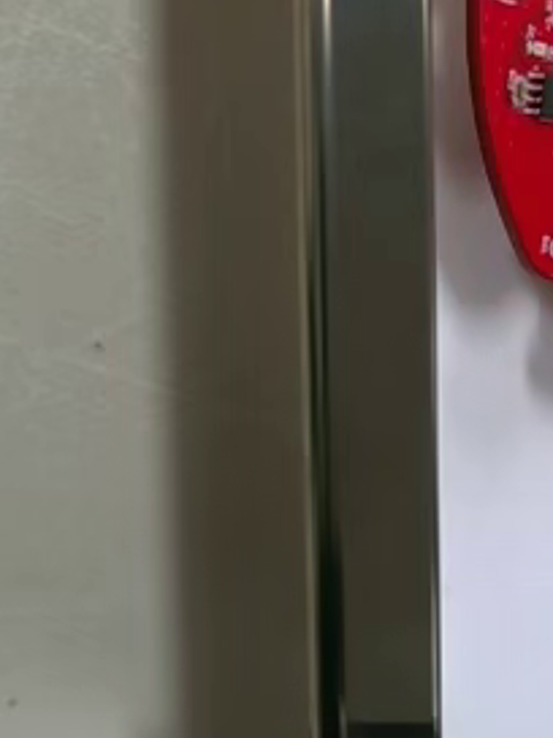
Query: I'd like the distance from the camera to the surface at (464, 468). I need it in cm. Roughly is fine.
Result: 14
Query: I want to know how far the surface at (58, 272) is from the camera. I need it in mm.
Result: 112
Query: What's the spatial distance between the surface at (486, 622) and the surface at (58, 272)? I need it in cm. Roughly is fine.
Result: 8
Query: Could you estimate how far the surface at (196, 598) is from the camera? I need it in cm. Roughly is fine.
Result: 12
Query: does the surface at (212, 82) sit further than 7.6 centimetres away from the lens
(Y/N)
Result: Y.
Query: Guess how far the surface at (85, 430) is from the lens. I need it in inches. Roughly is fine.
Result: 5
